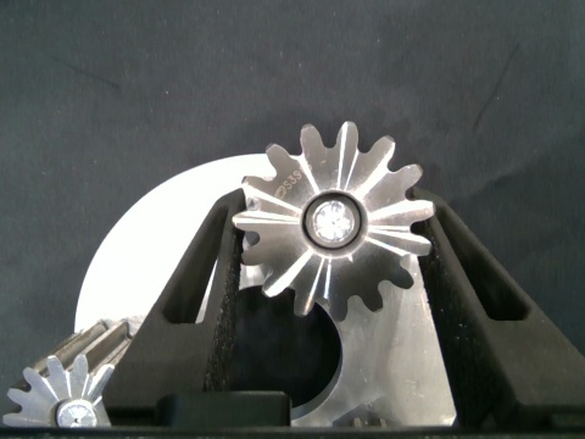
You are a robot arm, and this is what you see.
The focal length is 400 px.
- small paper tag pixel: no small paper tag in this image
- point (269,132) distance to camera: 13.5 cm
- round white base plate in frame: yes
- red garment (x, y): not in this picture
